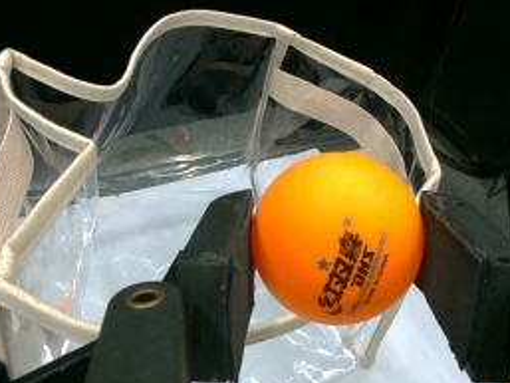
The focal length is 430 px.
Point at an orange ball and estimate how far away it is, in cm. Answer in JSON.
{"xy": [338, 237], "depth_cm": 8.0}
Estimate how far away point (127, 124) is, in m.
0.340
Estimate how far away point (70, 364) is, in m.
0.064
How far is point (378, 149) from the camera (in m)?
0.317
